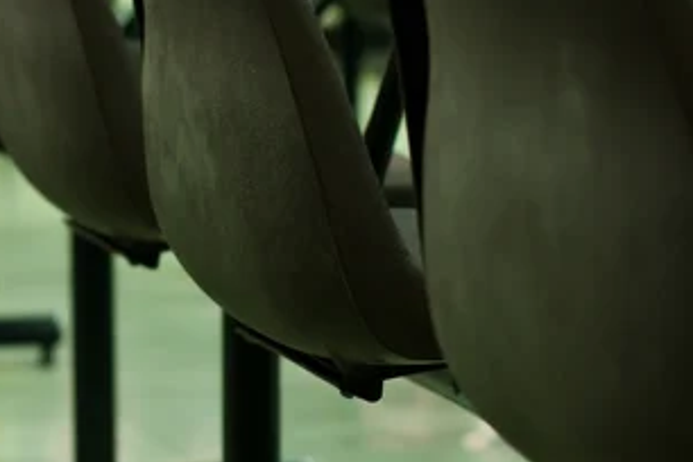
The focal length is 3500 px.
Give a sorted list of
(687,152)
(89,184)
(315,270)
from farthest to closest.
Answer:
1. (89,184)
2. (315,270)
3. (687,152)

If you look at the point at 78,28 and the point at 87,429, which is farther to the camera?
the point at 87,429

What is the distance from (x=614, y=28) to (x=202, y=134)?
905 mm

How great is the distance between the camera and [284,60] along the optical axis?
2.48 meters

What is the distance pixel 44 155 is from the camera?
11.3ft

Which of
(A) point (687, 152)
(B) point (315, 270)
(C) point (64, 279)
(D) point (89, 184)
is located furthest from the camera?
(C) point (64, 279)

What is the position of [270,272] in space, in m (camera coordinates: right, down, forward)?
(-0.05, 0.03, 2.53)

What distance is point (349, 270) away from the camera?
97.7 inches

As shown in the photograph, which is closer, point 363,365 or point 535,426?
point 535,426

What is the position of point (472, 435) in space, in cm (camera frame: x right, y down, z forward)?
(19, 31, 530)

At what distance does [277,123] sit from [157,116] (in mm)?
330

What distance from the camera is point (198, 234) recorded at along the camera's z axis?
2680mm

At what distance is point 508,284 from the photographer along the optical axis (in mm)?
1915

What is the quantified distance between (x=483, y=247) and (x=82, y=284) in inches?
99.2

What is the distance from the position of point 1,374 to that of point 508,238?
403 centimetres

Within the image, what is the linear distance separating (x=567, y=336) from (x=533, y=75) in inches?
5.9

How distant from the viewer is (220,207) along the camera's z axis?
2.60 meters

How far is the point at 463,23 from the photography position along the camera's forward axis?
2.01 metres

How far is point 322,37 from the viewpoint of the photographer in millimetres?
2471

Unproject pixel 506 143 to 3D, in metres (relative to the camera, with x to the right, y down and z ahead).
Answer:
(0.09, -0.05, 1.94)

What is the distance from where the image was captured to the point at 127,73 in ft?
11.1

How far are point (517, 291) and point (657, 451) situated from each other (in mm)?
135

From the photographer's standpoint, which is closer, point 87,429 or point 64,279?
point 87,429
